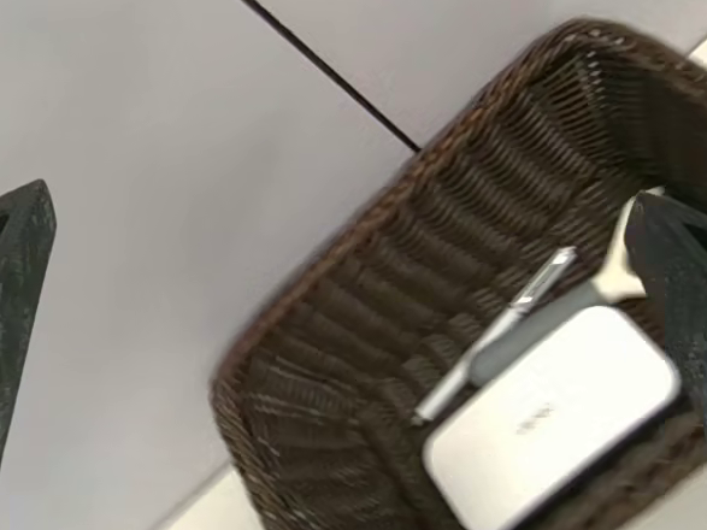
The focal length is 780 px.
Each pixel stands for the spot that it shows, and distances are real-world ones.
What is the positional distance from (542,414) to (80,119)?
0.261 meters

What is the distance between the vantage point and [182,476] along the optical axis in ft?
1.779

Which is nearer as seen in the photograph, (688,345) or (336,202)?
(688,345)

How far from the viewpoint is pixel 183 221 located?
1.232ft

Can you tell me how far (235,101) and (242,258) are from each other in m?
0.103

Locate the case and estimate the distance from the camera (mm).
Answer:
[549,420], 397 mm

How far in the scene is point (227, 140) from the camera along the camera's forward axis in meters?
0.353

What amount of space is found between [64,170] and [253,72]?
0.301ft

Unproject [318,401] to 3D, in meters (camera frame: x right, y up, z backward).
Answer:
(-0.023, -0.083, -0.479)

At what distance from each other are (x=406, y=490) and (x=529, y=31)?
262 millimetres

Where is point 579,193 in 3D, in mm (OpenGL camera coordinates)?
(131, 42, -469)

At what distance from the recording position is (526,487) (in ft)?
1.287

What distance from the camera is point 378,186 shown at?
1.403 ft

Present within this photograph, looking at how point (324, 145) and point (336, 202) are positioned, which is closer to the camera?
point (324, 145)

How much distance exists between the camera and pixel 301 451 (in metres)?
0.442

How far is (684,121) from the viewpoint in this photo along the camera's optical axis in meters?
0.371

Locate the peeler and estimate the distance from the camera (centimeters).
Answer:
[534, 330], 42.6 centimeters

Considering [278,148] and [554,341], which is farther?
[554,341]

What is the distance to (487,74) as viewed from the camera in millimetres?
410
